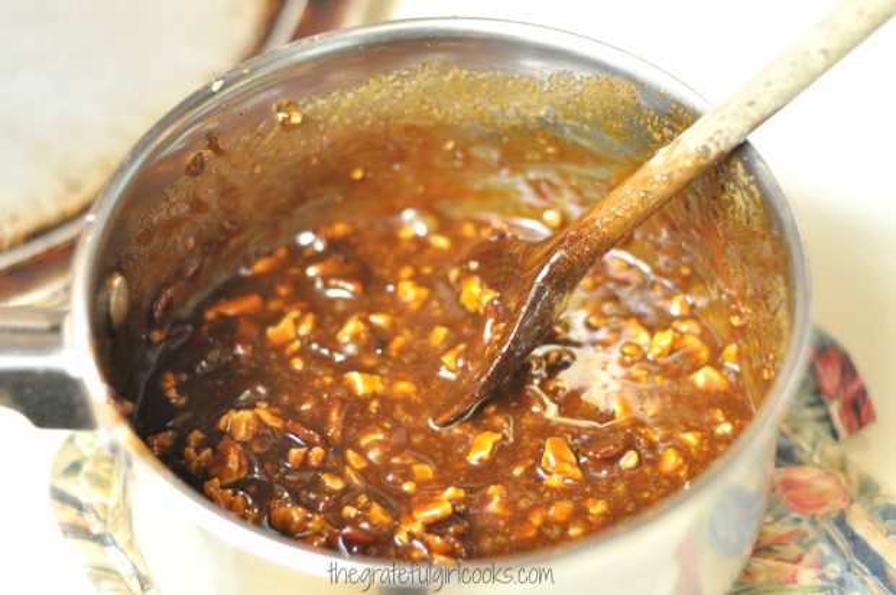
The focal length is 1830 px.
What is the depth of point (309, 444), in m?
0.494
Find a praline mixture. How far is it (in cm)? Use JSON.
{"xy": [390, 363], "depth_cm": 51.8}
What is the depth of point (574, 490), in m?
0.482
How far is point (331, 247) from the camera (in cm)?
55.9
